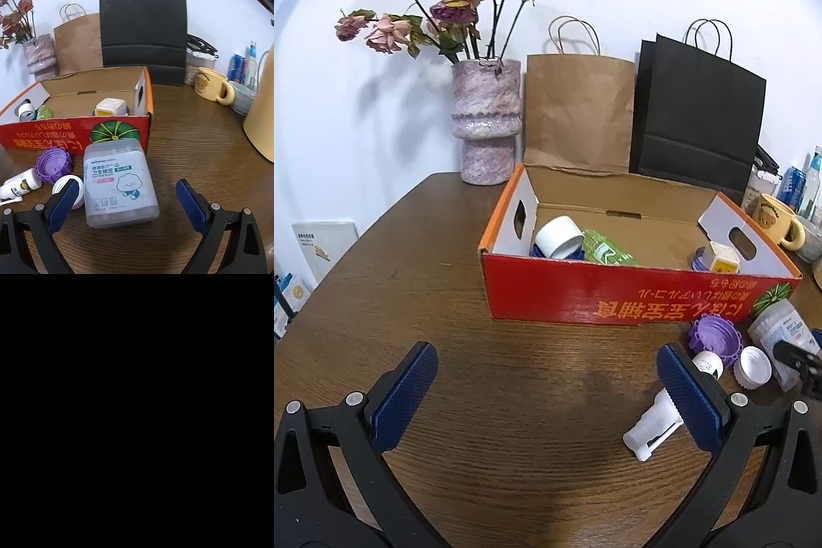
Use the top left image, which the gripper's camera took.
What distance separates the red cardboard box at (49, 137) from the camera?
0.15 m.
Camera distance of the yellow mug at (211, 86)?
0.29 m.
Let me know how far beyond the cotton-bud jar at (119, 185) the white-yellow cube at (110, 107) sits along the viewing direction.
0.10 m.
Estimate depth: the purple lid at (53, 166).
0.15 m.
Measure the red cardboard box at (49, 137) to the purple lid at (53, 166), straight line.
0.04 m.
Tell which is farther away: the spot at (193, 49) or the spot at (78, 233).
The spot at (193, 49).
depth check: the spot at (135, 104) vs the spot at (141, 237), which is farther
The spot at (135, 104).
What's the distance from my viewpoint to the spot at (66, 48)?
0.34 m.
